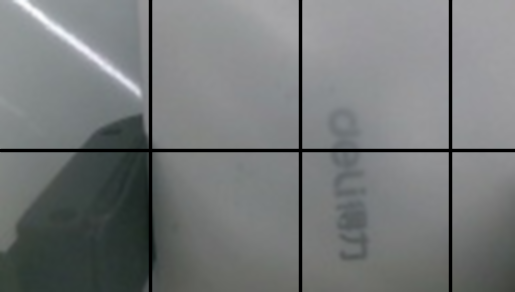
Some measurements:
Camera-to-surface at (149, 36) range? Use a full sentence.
The camera sees the surface at (149, 36) at a depth of 88mm.

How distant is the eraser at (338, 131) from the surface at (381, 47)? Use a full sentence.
From the surface at (381, 47) to the eraser at (338, 131) it is 14mm.

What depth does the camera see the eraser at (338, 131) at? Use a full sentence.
Seen from the camera, the eraser at (338, 131) lies at a depth of 85mm.

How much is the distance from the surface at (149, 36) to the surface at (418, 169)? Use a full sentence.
The actual distance between the surface at (149, 36) and the surface at (418, 169) is close to 45mm.

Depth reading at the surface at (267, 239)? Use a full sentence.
As far as I can tell, the surface at (267, 239) is 86mm from the camera.

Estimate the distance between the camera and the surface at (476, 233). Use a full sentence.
The z-distance from the camera to the surface at (476, 233) is 85mm.

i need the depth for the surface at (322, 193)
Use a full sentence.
In camera coordinates, the surface at (322, 193) has a depth of 86mm.

